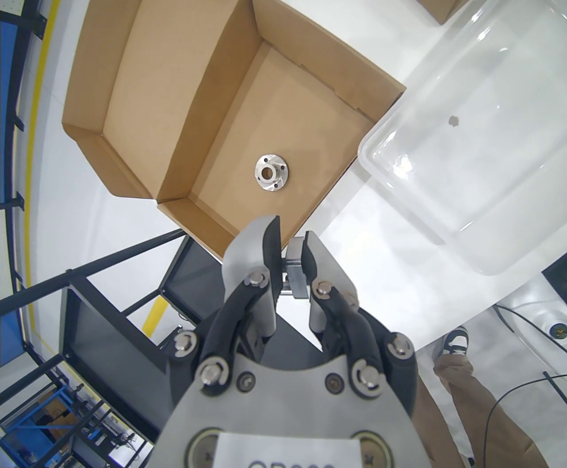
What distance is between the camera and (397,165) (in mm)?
281

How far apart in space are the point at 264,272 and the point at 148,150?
0.351 m

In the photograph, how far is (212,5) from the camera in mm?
236

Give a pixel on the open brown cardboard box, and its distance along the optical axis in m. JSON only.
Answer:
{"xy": [176, 111], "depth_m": 0.294}

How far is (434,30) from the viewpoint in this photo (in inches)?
8.80

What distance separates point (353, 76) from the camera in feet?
0.744

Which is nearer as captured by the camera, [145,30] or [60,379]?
[145,30]

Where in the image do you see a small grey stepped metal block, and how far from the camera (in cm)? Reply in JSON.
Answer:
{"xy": [295, 269], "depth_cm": 12.2}

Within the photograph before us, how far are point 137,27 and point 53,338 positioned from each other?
306.2 cm

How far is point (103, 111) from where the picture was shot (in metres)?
0.359

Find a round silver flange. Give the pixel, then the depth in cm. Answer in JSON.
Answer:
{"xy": [271, 172], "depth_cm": 33.5}

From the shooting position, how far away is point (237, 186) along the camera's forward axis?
0.359m

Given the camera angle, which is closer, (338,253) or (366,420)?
(366,420)

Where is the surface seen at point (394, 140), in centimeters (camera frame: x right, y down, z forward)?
(15.0, -12.5, 27.4)

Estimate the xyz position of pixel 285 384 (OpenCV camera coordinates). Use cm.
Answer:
(0.1, 4.3, 6.0)

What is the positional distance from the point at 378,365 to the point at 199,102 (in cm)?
34.1

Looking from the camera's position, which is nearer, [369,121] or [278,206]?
[369,121]

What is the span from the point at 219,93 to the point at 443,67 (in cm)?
28.7

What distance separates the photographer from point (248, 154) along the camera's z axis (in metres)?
0.337

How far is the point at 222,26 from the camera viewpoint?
0.769 ft
